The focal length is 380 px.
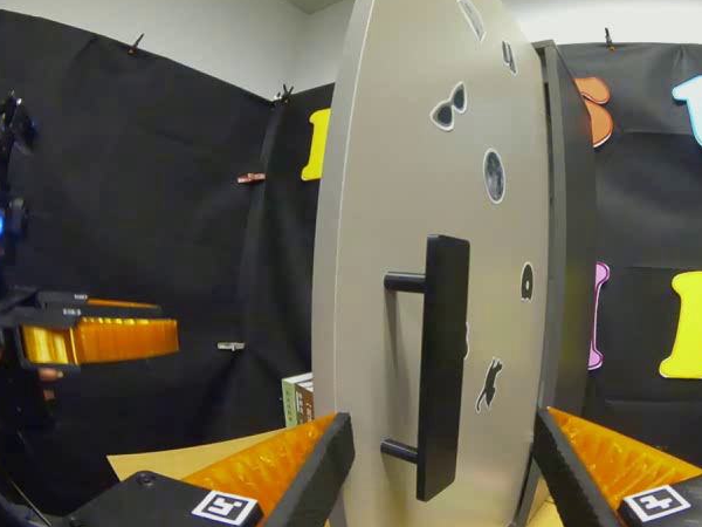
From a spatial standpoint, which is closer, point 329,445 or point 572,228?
point 329,445

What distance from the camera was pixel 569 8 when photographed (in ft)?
2.95

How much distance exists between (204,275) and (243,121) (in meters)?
0.69

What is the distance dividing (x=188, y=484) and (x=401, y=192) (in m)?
0.17

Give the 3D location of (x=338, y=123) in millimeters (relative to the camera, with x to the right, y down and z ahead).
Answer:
(-8, -71, 158)

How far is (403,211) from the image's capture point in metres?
0.18

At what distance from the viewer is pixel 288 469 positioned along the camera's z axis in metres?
0.11

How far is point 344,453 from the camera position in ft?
0.46

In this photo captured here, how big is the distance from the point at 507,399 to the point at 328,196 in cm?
27.2

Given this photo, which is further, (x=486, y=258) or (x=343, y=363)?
(x=486, y=258)

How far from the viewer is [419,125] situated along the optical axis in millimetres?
194

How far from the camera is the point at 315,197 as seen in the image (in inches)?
48.66

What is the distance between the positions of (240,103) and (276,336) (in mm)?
1022

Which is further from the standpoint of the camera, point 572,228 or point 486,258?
point 572,228

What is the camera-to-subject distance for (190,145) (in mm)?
1219

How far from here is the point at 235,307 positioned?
134.2 cm

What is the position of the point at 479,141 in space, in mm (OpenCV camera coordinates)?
(91, -102, 249)
